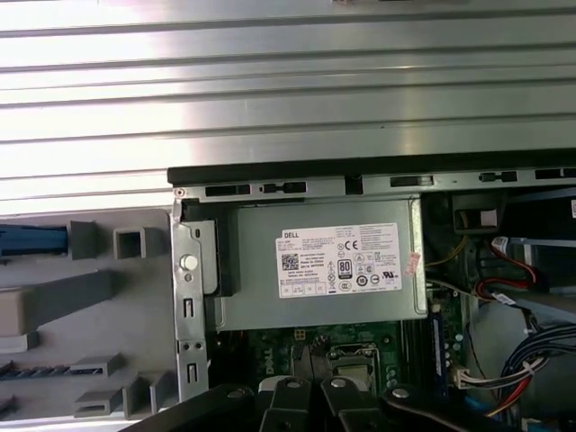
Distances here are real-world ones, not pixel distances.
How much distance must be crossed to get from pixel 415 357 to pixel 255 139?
280 mm

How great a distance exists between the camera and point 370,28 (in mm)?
389

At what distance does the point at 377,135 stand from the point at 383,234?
196 mm

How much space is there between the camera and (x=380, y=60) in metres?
0.39

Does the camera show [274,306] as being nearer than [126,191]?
Yes

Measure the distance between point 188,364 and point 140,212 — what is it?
0.21 m

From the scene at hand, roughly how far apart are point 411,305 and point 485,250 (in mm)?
156

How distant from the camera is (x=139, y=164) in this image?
380 mm

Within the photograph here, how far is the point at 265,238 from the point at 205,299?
2.01 inches

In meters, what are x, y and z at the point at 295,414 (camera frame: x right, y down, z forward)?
(0.002, 0.049, 0.090)

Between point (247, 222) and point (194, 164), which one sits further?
point (194, 164)

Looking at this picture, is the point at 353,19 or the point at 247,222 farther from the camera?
the point at 353,19

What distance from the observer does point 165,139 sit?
0.38 metres

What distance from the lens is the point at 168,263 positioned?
1.223 feet

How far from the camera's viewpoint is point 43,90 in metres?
0.38

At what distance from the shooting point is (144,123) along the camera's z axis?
0.38m

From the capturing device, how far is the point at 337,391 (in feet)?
0.35

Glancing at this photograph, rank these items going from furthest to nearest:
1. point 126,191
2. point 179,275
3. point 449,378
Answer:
1. point 126,191
2. point 449,378
3. point 179,275

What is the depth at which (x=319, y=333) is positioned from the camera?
35.9cm

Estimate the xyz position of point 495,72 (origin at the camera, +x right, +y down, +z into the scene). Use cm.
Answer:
(23.0, -16.4, 39.1)

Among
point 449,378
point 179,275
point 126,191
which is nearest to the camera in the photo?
point 179,275

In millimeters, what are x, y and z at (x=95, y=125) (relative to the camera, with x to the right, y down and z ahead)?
(-207, -102, 380)

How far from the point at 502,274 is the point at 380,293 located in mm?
178
